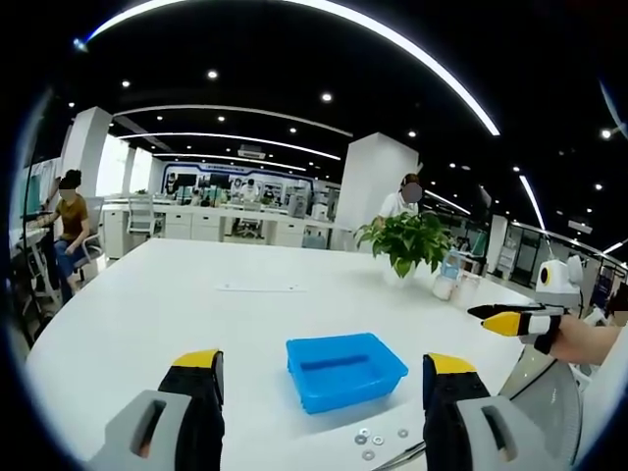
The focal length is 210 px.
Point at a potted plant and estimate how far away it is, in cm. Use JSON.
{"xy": [413, 239], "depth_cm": 69.9}
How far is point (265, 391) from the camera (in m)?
0.249
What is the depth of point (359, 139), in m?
3.350
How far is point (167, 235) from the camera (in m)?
2.116
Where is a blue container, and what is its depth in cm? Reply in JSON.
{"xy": [345, 370], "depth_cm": 32.4}
